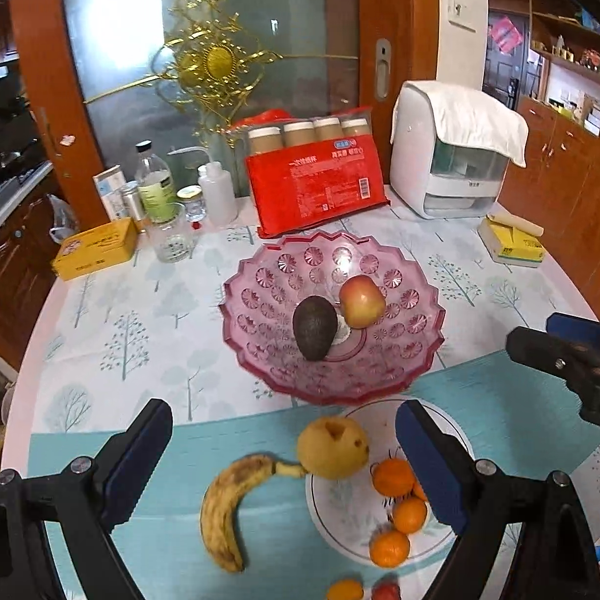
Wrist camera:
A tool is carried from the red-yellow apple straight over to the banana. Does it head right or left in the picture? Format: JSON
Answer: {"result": "left"}
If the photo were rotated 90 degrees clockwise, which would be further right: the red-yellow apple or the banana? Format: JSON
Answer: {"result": "the red-yellow apple"}
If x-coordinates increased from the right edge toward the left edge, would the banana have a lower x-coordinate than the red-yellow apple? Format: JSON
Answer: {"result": "no"}
